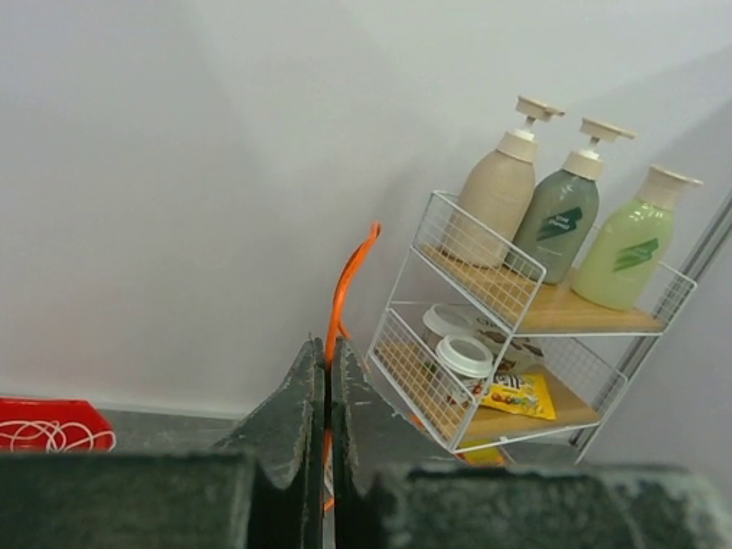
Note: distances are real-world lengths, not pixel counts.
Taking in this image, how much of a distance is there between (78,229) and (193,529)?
801mm

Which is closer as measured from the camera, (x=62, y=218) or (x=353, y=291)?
(x=62, y=218)

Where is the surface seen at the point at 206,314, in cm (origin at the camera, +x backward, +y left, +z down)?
(-84.9, 24.3, 6.1)

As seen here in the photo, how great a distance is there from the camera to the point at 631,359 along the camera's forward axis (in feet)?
3.77

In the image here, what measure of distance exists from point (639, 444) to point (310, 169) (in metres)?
0.84

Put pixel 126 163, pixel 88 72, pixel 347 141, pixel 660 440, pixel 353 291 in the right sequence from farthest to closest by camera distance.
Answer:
pixel 660 440
pixel 353 291
pixel 347 141
pixel 126 163
pixel 88 72

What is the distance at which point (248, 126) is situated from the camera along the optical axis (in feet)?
2.41

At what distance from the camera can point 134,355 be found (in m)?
0.85

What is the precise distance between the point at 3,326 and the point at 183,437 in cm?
30.3

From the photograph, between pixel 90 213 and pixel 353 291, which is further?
pixel 353 291

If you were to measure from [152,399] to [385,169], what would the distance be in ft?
1.71

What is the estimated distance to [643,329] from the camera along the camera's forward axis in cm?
73.2

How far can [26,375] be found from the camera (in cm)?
81.4

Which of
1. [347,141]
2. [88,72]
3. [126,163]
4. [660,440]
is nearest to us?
[88,72]

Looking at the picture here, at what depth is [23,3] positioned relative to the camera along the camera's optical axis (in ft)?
1.97

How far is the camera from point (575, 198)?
2.283ft

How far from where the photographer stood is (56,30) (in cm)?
62.3

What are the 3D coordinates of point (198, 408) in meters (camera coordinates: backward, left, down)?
(-0.914, 0.277, 0.221)

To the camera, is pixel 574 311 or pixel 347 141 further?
pixel 347 141

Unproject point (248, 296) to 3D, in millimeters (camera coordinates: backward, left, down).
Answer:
(-855, 180, 33)

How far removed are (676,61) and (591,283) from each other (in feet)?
1.32

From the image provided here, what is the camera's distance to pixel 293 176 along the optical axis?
2.576 feet

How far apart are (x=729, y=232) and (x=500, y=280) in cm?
59.6
